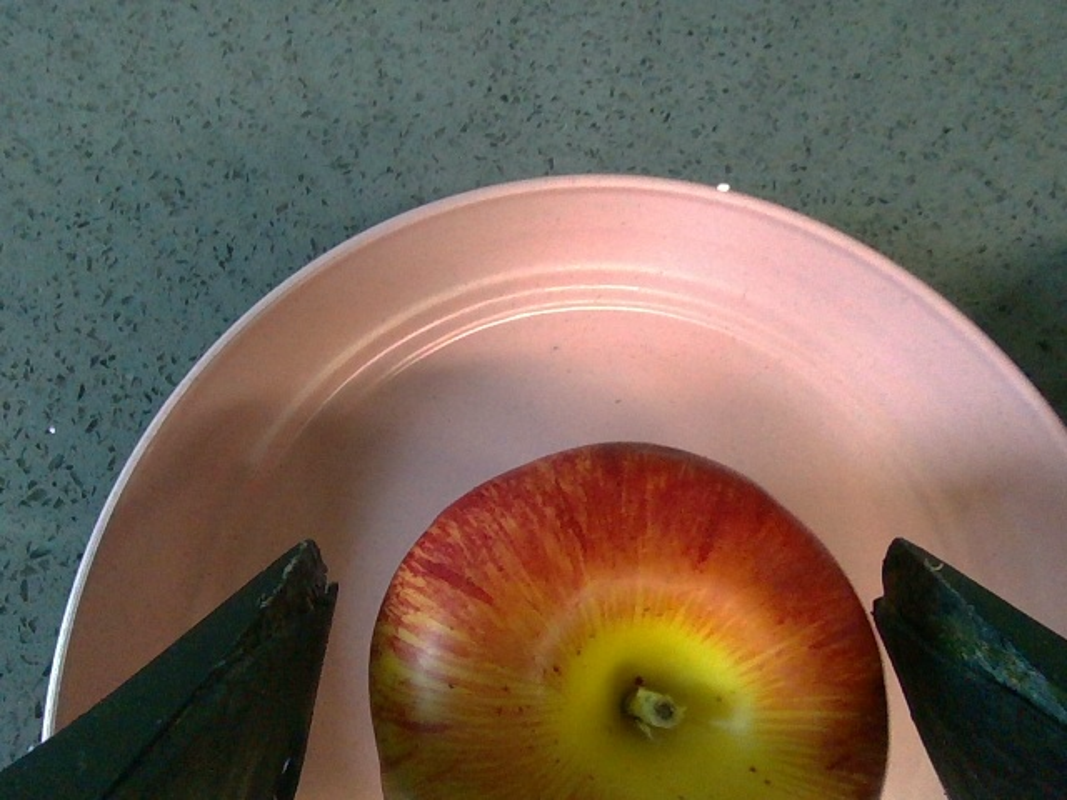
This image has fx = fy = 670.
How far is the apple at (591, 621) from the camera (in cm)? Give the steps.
Actual size ≈ 6.5 cm
Endpoints: (377, 621), (866, 621)
Size in the image = 866 - 377 = 489 px
Depth = focal length · actual size / size in the image = 670 · 6.5 / 489 = 8.9 cm
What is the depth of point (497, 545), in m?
0.086
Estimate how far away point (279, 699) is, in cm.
8.1
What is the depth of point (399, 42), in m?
0.195
